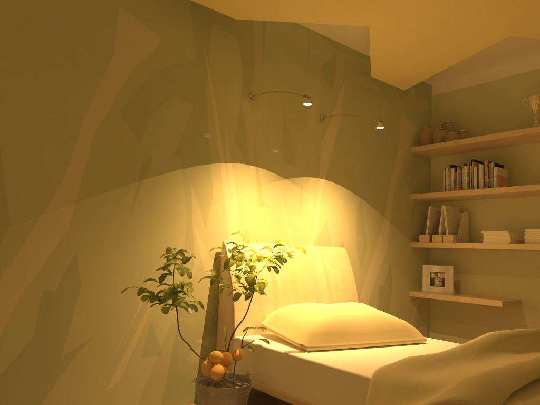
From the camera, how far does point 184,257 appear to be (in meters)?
1.84

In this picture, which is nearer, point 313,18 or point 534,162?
point 313,18

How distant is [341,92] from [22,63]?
83.6 inches

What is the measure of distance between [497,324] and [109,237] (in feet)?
9.56

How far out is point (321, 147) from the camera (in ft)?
10.8

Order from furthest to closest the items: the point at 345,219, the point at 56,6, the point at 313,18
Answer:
the point at 345,219, the point at 313,18, the point at 56,6

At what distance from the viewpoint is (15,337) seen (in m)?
2.02

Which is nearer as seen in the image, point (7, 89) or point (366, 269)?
point (7, 89)

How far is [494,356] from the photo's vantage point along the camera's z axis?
6.69 feet

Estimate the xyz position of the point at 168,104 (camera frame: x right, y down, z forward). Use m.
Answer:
(-0.55, -0.53, 2.54)

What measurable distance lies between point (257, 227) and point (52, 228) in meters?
1.18

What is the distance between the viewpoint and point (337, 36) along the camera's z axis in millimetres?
3353

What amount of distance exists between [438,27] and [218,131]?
139 centimetres

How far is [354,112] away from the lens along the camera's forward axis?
3.52 meters

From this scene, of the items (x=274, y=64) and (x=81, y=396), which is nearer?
(x=81, y=396)

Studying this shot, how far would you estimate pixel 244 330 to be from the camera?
2.21 m

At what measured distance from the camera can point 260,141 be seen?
2932 millimetres

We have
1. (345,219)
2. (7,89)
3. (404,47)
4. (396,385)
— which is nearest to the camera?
(396,385)

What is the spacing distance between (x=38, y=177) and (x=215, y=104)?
106 centimetres

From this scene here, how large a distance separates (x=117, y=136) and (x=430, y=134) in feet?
8.62

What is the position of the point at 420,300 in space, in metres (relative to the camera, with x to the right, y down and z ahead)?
(1.26, 0.82, 3.92)

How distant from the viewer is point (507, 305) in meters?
3.30

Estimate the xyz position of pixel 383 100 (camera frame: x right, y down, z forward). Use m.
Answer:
(0.91, -0.82, 3.75)
